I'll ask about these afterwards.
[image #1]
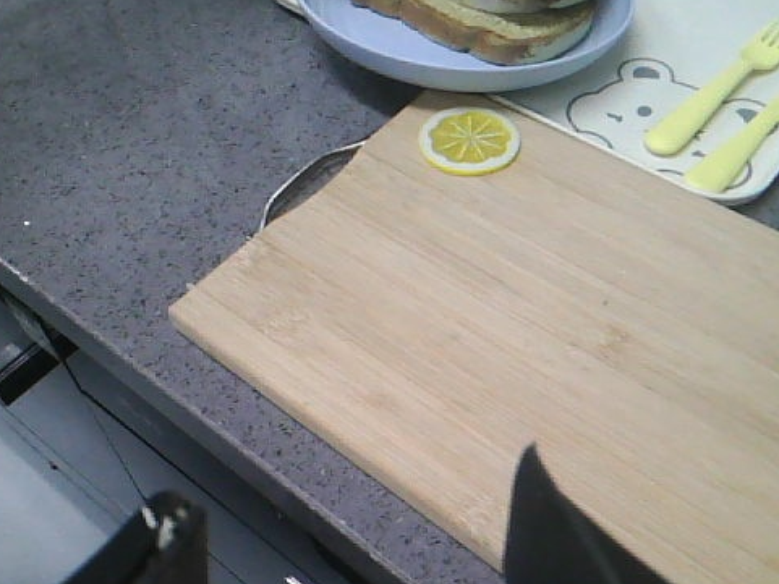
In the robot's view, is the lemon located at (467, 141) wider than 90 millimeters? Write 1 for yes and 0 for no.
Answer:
0
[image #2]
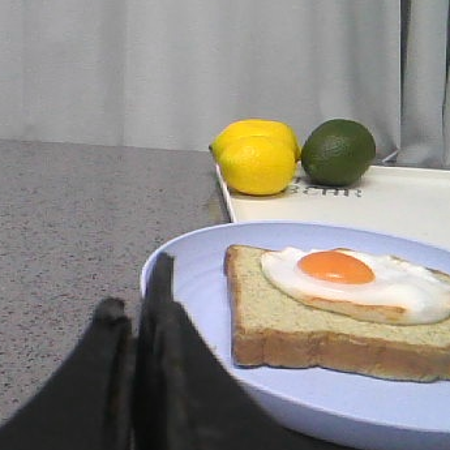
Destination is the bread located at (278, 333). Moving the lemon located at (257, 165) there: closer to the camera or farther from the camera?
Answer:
closer
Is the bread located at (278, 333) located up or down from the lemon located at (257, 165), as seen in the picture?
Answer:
down
